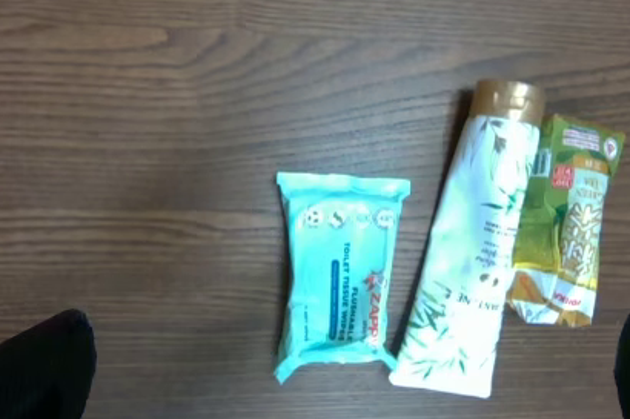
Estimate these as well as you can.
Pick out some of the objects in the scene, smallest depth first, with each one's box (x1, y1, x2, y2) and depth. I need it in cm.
white tube: [390, 81, 544, 398], 31.7 cm
green snack packet: [275, 172, 410, 384], 31.8 cm
green snack packet: [507, 115, 625, 327], 31.9 cm

